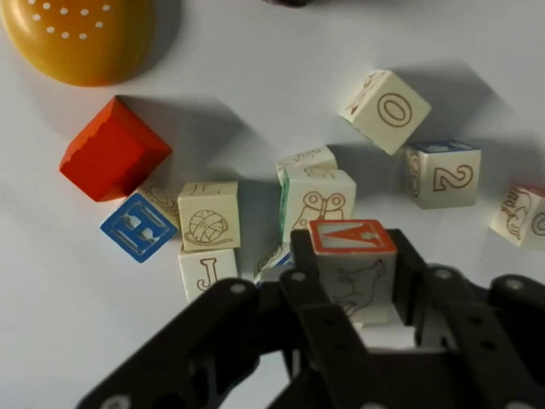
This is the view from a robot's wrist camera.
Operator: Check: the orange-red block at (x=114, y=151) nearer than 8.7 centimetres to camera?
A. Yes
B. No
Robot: B
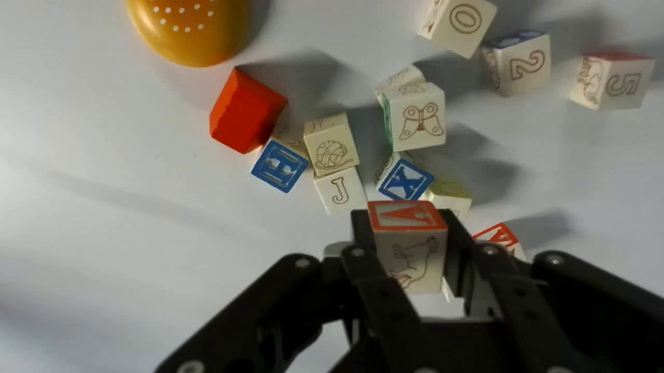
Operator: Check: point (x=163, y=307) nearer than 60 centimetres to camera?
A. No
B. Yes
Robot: B
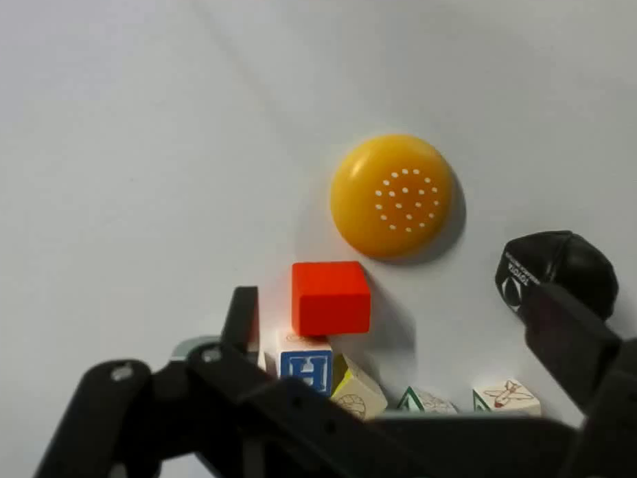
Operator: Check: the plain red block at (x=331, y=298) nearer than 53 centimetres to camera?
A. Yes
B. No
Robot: A
